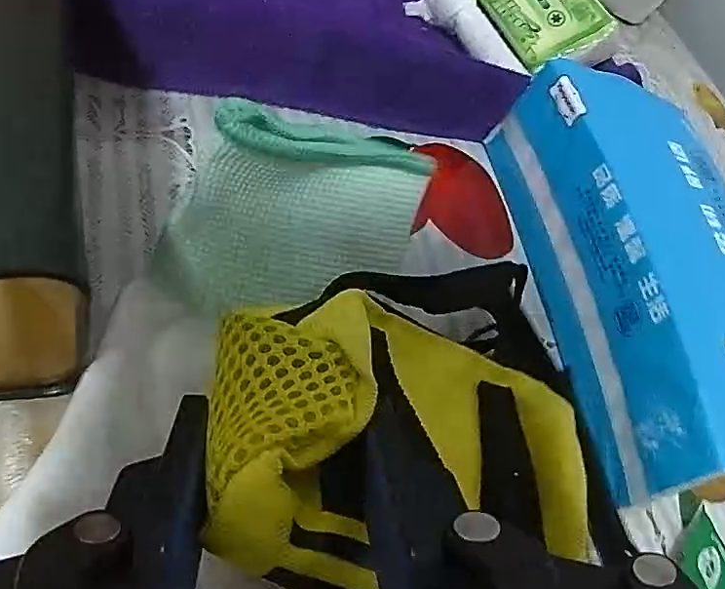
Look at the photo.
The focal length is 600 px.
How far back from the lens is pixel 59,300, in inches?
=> about 3.6 in
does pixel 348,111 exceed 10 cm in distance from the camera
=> yes
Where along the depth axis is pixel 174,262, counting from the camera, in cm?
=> about 14.7 cm
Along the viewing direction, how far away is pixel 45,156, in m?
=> about 0.093 m
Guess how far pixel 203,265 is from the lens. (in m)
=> about 0.144 m
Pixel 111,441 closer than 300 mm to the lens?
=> yes
